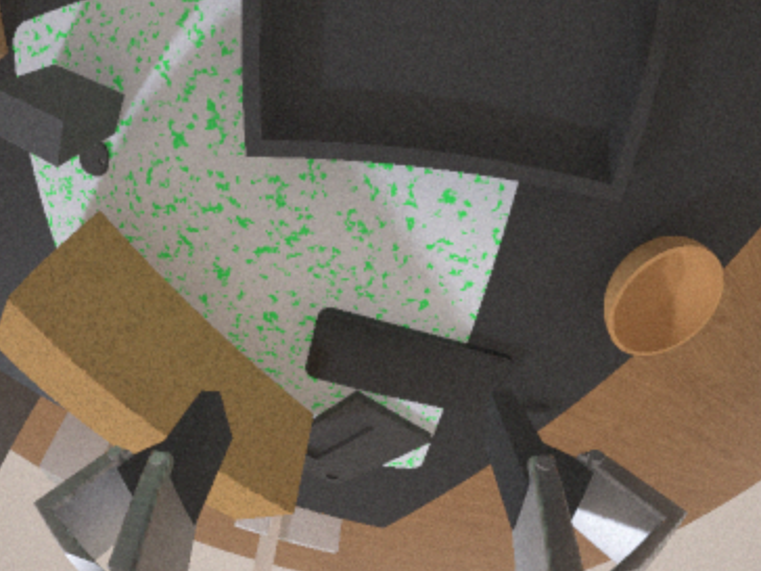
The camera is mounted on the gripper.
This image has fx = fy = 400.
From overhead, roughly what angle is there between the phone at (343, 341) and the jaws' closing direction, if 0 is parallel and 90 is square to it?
About 17 deg.
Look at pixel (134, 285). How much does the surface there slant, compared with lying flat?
About 90 deg.
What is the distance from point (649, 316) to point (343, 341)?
About 8 in.
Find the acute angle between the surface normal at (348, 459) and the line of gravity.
About 1 deg.
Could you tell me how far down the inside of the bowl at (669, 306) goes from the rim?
About 1 in.
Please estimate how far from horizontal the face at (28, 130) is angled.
About 0 deg.
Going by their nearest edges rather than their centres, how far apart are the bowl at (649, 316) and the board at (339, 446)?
About 7 in.
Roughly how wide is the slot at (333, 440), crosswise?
About 1 in.
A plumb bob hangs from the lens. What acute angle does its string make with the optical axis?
About 36 deg.
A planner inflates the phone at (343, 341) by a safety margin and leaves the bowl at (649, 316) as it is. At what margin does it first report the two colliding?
About 3 in.
